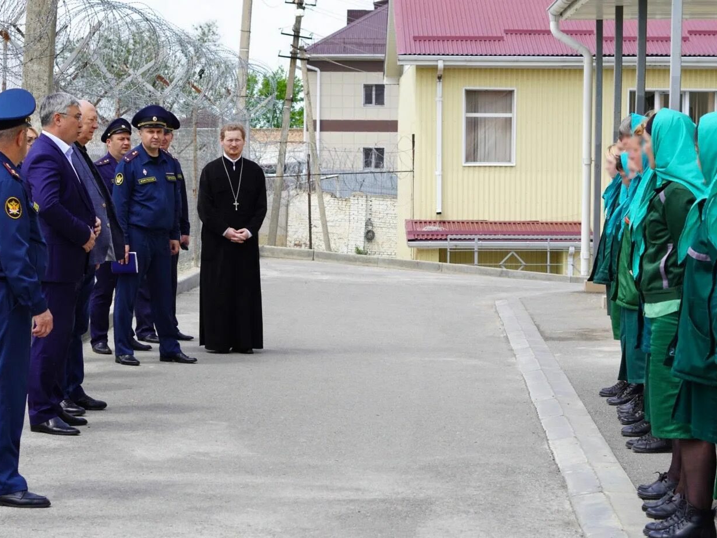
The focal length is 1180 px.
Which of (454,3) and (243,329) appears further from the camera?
(454,3)

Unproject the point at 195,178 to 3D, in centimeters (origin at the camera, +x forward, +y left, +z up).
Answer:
(1771, 245, 136)

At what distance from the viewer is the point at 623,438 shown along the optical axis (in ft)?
24.0

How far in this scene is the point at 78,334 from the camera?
8.19 meters

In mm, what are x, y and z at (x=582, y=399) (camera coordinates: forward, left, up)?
(8629, -1640, -958)

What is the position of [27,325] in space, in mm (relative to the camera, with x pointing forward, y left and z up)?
(5777, 1622, -277)

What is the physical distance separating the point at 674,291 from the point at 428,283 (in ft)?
44.2

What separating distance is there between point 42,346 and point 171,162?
3.63 meters

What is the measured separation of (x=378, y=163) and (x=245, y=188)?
146 feet

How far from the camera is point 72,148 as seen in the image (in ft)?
26.0

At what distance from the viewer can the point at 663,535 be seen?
16.8 feet

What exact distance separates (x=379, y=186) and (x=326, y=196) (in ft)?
5.58

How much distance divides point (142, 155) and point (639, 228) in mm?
5459

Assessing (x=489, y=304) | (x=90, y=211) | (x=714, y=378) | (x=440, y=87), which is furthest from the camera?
(x=440, y=87)

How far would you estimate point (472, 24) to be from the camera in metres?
25.5

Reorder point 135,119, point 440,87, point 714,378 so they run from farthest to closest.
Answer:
1. point 440,87
2. point 135,119
3. point 714,378

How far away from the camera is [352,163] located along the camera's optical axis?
3444 centimetres

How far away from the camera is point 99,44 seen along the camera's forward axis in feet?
40.4

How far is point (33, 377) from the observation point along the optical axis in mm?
7282

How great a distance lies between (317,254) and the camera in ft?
82.0

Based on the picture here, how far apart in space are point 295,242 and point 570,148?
1385 cm

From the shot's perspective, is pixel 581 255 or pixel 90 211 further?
pixel 581 255

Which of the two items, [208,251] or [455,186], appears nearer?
[208,251]
